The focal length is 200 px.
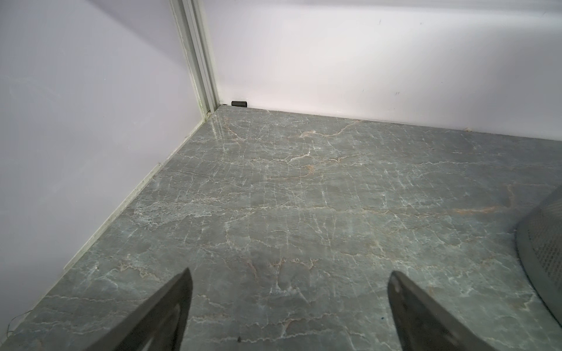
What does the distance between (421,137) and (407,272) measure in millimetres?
253

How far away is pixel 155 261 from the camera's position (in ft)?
0.67

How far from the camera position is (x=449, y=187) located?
0.27 m

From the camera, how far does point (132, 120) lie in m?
0.29

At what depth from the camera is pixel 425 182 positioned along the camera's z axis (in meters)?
0.28

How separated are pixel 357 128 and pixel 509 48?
0.827 feet

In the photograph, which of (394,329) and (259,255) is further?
(259,255)

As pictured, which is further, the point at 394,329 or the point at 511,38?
the point at 511,38

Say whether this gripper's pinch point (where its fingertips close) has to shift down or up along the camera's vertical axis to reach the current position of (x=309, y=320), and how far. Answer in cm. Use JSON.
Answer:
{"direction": "down", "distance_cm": 6.6}

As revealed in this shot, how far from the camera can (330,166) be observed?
300mm

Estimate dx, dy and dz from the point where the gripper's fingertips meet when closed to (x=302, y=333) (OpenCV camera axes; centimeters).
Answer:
(1.5, 7.1, 6.6)

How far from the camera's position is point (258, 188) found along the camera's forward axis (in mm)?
270

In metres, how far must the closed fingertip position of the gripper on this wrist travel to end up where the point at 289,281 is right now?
0.10

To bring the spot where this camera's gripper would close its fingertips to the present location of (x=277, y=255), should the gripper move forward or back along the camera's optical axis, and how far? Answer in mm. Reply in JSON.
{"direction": "forward", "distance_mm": 111}

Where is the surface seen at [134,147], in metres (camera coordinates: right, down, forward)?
(-0.226, -0.036, 0.297)

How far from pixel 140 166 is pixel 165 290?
294mm

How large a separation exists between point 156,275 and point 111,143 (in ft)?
0.60

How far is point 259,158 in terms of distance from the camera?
1.036 feet

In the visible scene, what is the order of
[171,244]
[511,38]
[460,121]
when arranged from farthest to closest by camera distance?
[460,121] → [511,38] → [171,244]

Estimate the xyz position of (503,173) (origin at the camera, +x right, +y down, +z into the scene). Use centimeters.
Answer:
(32.1, 0.1, 28.9)

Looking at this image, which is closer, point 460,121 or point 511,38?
point 511,38

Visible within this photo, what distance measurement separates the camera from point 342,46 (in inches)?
14.07

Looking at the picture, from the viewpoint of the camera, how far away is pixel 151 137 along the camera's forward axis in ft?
1.06

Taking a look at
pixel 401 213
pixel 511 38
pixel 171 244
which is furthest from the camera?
pixel 511 38

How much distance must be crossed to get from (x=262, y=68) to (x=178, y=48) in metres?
0.16

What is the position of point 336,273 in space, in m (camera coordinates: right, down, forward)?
(0.050, 0.092, 0.192)

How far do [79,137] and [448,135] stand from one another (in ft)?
1.80
